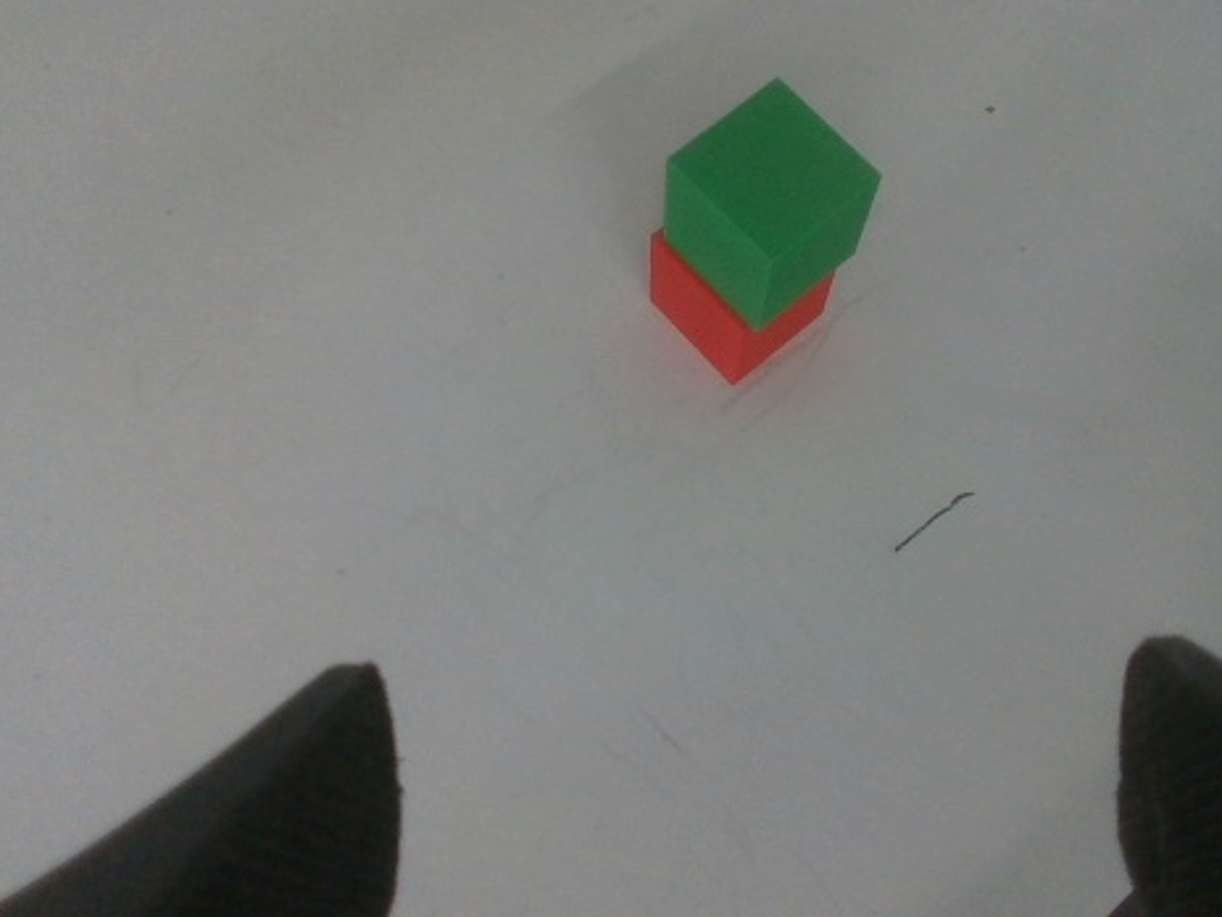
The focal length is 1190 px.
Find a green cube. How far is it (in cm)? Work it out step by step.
Position in the image: (770, 180)
Endpoints: (696, 267), (836, 135)
Span in the image = √((836 - 696)² + (267 - 135)²) = 192 px
Physical span ≈ 6.2 cm
Depth = focal length × physical span / span in the image = 1190 × 6.2 / 192 = 38.4 cm
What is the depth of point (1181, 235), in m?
0.49
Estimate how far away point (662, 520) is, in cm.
43.5
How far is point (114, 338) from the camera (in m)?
0.46
